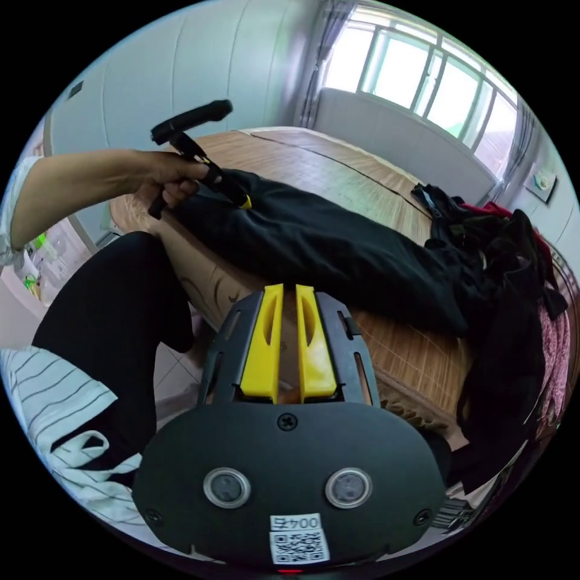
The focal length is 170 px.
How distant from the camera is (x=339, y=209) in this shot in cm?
33.2

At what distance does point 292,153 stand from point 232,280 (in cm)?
71.4

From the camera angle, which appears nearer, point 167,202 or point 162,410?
point 167,202

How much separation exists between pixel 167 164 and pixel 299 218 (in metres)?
0.230

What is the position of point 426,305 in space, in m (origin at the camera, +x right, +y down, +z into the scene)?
(0.232, 0.019, 0.230)

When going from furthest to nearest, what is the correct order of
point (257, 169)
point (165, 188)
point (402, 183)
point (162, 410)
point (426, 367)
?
1. point (402, 183)
2. point (257, 169)
3. point (162, 410)
4. point (426, 367)
5. point (165, 188)

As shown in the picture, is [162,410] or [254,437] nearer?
[254,437]

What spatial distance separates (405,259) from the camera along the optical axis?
0.921ft

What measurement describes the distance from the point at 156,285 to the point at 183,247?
94 millimetres

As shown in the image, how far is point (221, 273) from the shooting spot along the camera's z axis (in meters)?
0.245

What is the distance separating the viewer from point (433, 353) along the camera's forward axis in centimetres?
22.7

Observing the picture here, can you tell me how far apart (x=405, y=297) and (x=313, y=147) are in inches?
38.61

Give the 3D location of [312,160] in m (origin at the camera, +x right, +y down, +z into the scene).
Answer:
(0.093, -0.578, 0.587)

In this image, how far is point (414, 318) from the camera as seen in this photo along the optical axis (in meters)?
0.240

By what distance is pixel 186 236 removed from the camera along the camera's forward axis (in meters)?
0.258

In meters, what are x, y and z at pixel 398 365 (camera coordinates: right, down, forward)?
(0.163, 0.107, 0.209)

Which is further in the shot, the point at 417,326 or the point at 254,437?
the point at 417,326

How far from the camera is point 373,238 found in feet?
0.982

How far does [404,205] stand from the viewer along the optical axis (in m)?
0.543

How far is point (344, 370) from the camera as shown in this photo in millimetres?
66

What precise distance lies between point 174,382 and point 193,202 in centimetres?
75.4

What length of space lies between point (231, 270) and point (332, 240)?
0.158 metres

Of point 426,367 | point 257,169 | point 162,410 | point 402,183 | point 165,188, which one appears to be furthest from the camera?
point 402,183
